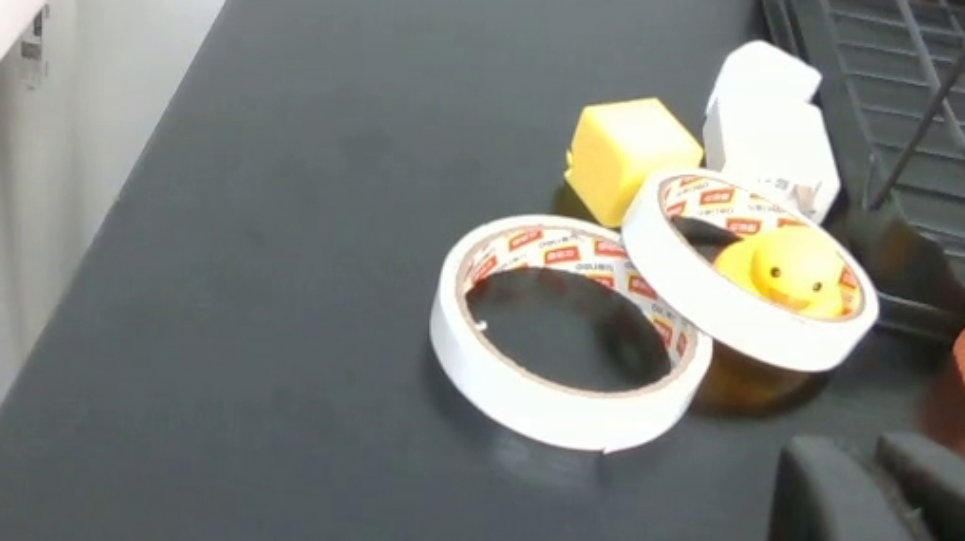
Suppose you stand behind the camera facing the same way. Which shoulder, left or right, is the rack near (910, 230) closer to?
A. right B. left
A. right
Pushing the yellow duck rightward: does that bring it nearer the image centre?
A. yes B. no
B. no
